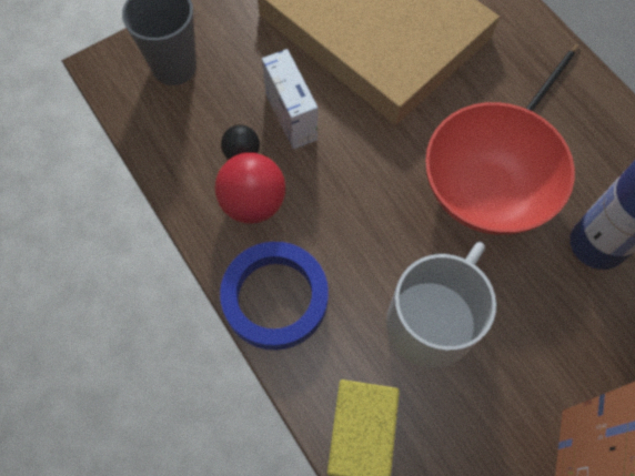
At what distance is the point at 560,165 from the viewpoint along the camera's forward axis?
0.701 meters

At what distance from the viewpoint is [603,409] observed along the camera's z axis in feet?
1.789

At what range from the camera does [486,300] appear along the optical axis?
2.028ft

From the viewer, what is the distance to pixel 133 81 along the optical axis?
78.4 centimetres

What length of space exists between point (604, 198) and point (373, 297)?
238 mm

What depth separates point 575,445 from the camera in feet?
1.925

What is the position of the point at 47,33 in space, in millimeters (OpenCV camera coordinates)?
(-657, -496, 1604)

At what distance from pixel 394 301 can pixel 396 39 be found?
0.324m

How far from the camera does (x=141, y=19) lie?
29.10 inches

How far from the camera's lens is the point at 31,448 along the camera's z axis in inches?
48.61

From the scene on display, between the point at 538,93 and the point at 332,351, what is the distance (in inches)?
14.99

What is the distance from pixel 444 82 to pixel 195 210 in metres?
0.325

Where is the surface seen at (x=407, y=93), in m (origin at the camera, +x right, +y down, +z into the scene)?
(0.099, -0.158, 0.734)

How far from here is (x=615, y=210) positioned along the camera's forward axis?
23.93 inches

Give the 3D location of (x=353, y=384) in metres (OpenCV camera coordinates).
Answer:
(0.034, 0.138, 0.625)

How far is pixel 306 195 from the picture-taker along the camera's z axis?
2.388 ft
